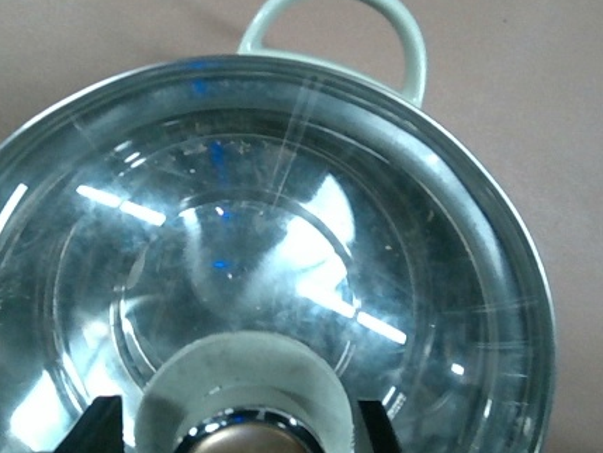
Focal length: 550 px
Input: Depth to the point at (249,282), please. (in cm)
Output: 29 centimeters
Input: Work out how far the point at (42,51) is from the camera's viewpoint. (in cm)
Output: 30 centimeters
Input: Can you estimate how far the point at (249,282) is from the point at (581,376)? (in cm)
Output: 24 centimeters
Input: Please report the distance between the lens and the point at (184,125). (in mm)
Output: 198 millimeters
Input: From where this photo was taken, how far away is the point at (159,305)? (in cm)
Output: 29 centimeters
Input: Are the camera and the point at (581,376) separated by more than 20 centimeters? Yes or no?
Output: yes
